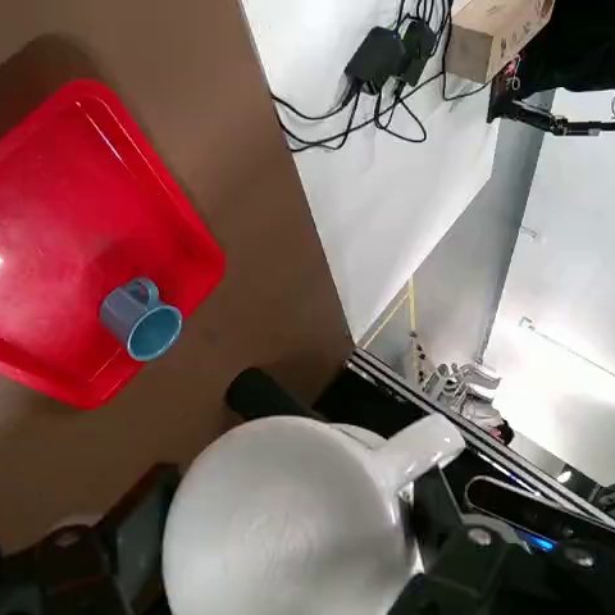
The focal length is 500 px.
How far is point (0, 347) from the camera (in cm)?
49.9
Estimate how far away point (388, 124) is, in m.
0.905
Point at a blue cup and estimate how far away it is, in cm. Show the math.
Location: (135, 314)
Endpoints: (117, 288), (168, 349)
Span in the image = sqrt((168 - 117)^2 + (349 - 288)^2) = 80 px
Real span: about 9.3 cm
Depth = focal length * real span / span in the image = 500 * 9.3 / 80 = 58.1 cm
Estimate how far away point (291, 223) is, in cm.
81.2
